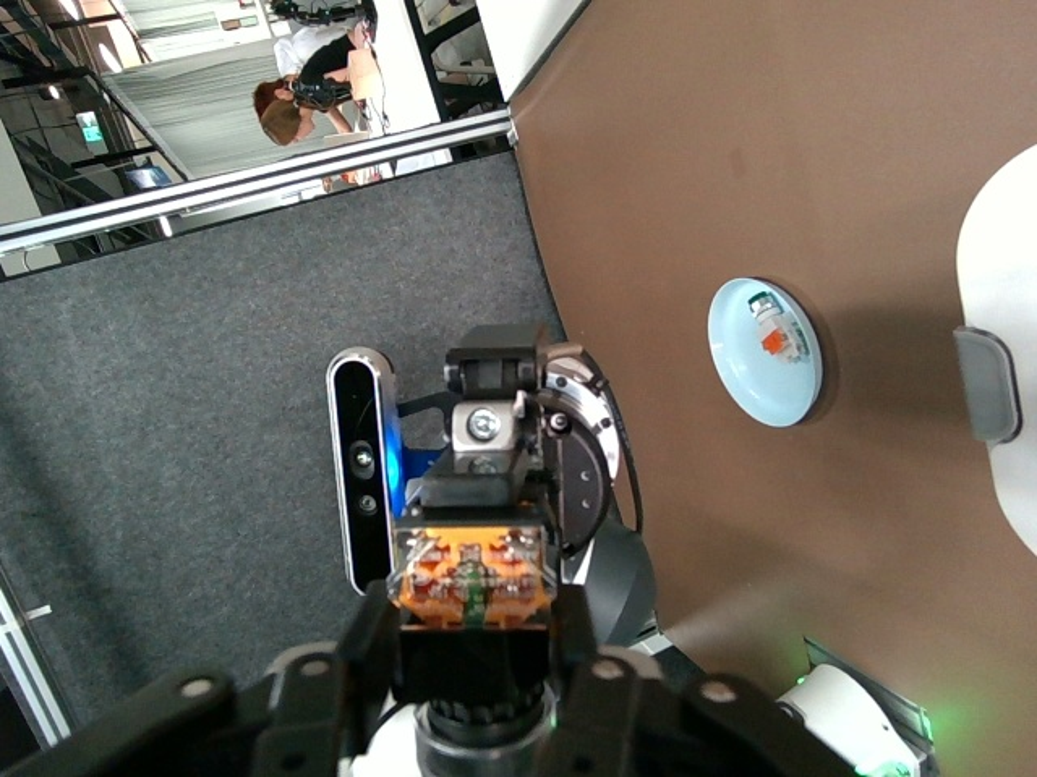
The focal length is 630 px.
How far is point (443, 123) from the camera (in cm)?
124.8
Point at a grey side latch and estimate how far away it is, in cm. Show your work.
Position in the image: (984, 384)
Edges: (978, 328), (1001, 442)
Apparent size = √((1001 - 978)² + (442 - 328)²) = 116 px
Physical size ≈ 6.4 cm
Distance from the camera = focal length × physical size / apparent size = 630 × 6.4 / 116 = 34.8 cm
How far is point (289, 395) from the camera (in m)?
1.28
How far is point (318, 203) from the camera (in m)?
1.25
